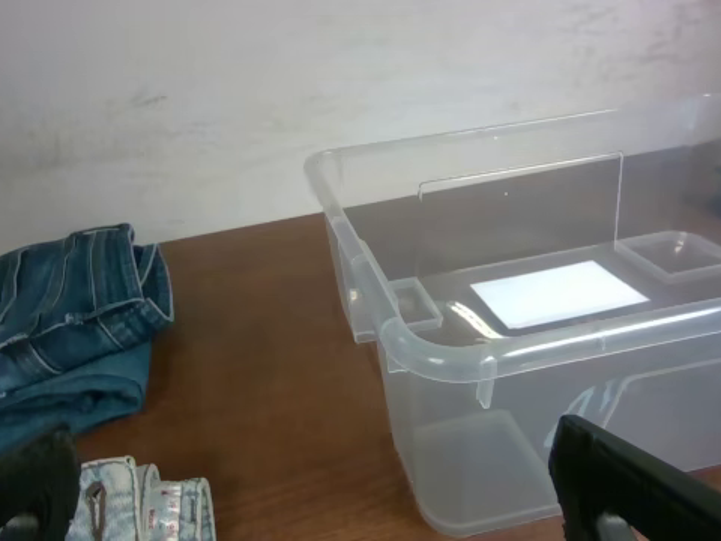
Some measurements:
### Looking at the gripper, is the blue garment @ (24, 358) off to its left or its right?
left

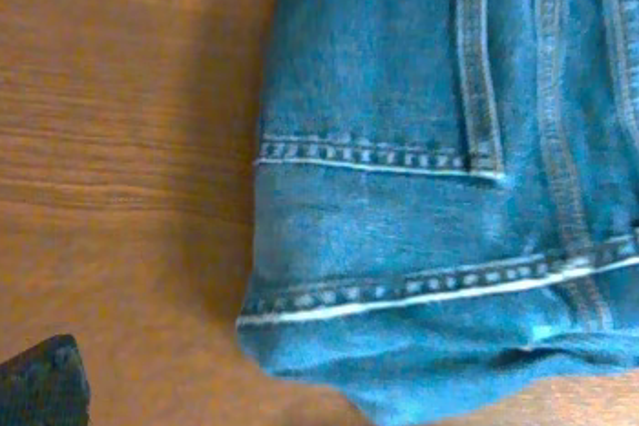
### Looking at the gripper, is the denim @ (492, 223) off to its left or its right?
right

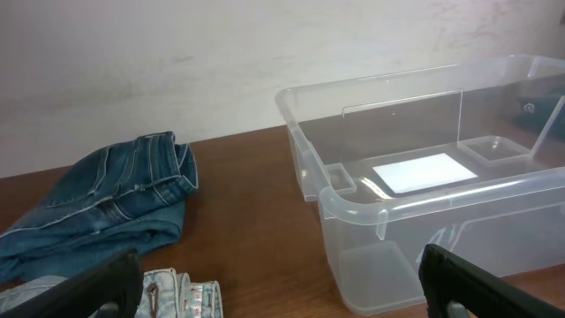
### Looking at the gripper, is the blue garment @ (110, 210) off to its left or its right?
left

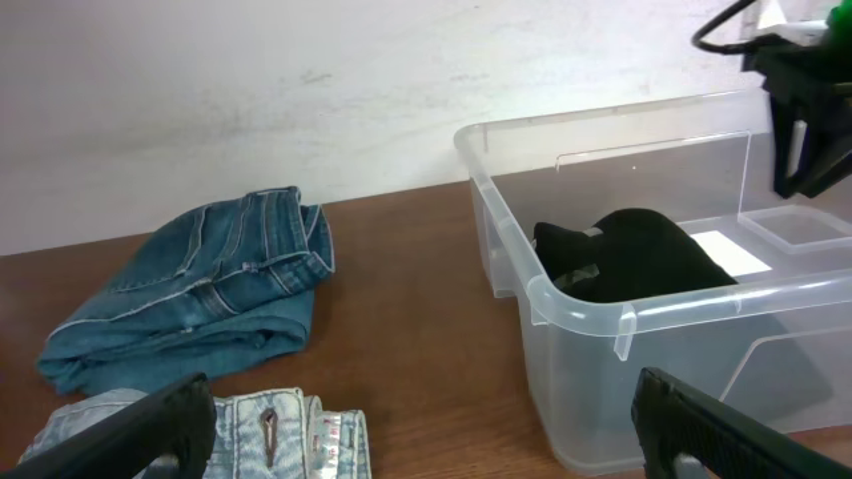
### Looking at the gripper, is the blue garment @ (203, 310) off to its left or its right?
left

